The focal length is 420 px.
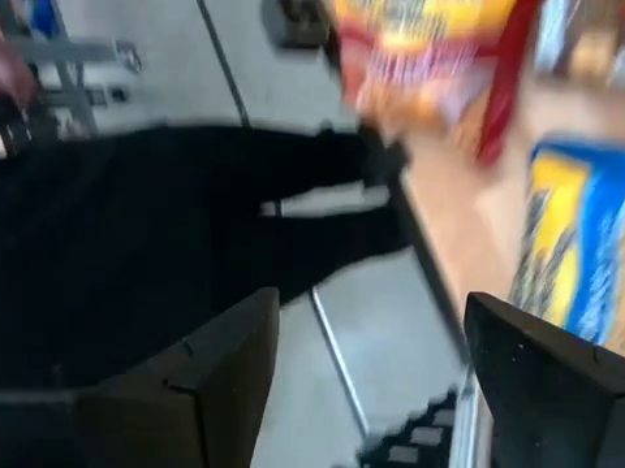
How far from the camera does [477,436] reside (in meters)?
0.302

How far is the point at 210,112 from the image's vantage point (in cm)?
244.1

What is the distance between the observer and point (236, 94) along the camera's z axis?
215.3cm

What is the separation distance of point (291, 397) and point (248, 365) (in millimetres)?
2608

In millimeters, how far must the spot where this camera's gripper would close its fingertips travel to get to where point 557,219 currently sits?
156

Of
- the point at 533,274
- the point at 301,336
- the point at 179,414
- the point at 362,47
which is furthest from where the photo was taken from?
the point at 301,336

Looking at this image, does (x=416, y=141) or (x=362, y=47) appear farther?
(x=416, y=141)

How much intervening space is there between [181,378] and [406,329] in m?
1.636

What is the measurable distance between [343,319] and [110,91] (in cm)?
211.1

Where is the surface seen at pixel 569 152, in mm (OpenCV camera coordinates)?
(137, -44, 218)

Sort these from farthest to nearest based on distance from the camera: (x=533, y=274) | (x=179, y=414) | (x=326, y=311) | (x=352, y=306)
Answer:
(x=326, y=311) → (x=352, y=306) → (x=533, y=274) → (x=179, y=414)

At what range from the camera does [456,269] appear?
0.315 m

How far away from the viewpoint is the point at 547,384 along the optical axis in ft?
0.227

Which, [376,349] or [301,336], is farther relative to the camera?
[301,336]

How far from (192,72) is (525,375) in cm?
271.7

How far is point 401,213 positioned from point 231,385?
29.2 centimetres

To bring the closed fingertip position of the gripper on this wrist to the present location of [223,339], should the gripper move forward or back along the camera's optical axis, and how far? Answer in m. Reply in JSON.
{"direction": "back", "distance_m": 0.033}

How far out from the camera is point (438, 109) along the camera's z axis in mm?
248

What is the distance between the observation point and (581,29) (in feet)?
0.620

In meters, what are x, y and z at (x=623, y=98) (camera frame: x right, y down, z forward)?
(0.156, -0.068, 0.203)

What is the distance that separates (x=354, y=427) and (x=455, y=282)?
1973 millimetres

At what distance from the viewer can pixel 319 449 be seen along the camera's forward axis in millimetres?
2390

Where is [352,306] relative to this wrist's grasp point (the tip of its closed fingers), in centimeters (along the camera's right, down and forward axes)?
(15.8, 29.5, 173.1)

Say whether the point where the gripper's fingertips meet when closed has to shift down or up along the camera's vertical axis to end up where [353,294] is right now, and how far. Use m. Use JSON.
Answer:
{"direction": "down", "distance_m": 0.241}

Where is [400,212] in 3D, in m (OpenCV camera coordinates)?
(0.073, -0.018, 0.346)

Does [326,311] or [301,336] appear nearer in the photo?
[326,311]

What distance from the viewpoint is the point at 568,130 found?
230 millimetres
